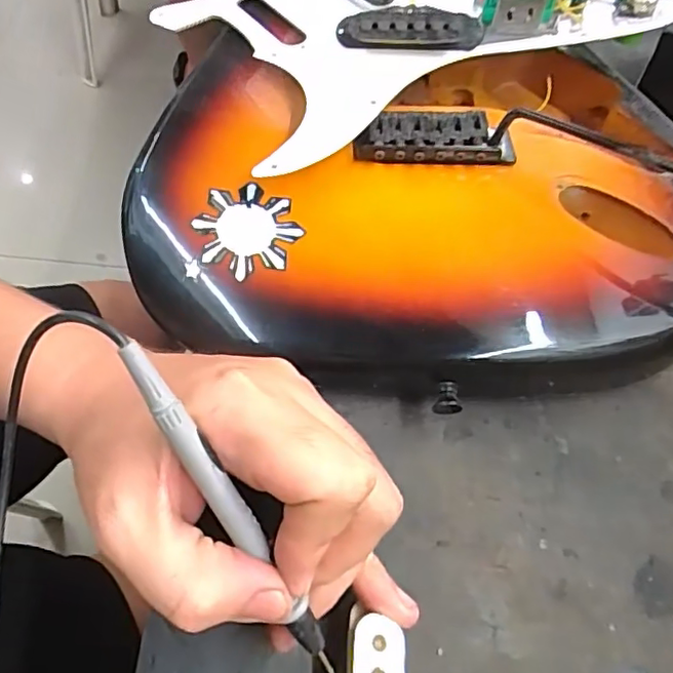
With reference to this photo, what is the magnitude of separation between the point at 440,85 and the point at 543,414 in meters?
0.215

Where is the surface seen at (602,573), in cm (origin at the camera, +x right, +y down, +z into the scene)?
(11.0, 9.9, 27.6)

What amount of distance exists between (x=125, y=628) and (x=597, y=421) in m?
0.329

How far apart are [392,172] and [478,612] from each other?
0.211 m

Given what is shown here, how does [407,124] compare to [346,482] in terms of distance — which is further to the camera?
[407,124]

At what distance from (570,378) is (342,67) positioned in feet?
0.716

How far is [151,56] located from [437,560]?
1.672m

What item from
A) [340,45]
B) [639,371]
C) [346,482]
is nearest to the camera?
[346,482]

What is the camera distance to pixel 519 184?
1.070 feet

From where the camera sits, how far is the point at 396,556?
0.881 ft

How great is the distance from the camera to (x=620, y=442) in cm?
30.7

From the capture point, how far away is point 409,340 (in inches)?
10.88

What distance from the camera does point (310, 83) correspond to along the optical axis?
36.3cm

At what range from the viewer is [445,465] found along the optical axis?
0.294 meters

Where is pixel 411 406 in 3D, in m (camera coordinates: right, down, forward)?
(0.036, 0.034, 0.306)

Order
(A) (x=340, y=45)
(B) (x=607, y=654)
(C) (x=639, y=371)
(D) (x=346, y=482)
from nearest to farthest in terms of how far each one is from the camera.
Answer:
1. (D) (x=346, y=482)
2. (B) (x=607, y=654)
3. (C) (x=639, y=371)
4. (A) (x=340, y=45)

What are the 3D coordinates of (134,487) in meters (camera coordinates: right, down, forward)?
(-0.066, 0.049, 0.195)

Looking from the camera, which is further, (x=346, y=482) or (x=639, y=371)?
(x=639, y=371)

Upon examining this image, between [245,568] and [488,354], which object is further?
[488,354]

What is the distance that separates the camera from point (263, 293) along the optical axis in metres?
0.283

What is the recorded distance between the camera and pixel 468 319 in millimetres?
281

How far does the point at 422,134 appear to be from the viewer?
1.051 ft

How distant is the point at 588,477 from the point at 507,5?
0.841ft
